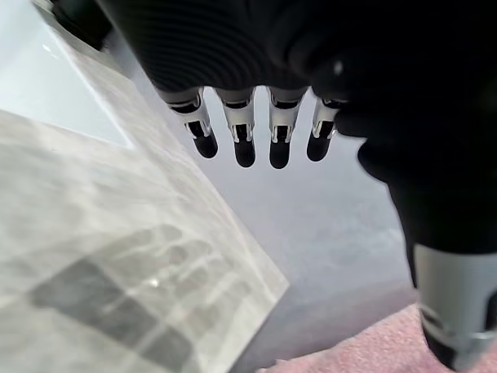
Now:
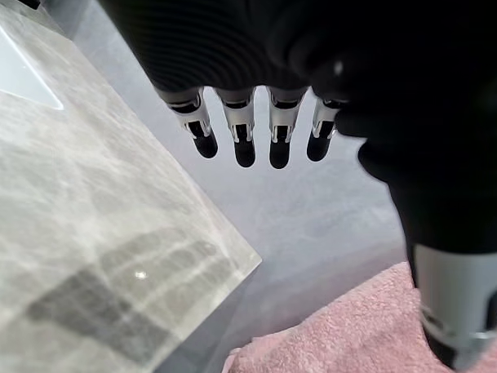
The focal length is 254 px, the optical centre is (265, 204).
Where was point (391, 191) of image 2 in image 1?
on the gripper
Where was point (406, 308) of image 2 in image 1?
hidden
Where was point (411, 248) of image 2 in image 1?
on the gripper
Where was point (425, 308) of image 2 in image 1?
on the gripper
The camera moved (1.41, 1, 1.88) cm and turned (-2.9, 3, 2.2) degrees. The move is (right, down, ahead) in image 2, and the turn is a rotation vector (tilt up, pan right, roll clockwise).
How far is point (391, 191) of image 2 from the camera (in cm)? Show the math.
Match in image 1: it moves with the camera, so can't triangulate
Estimated depth ≈ 6.7 cm
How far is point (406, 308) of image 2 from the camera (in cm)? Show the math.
Match in image 1: hidden, so can't triangulate
Estimated depth ≈ 22.4 cm
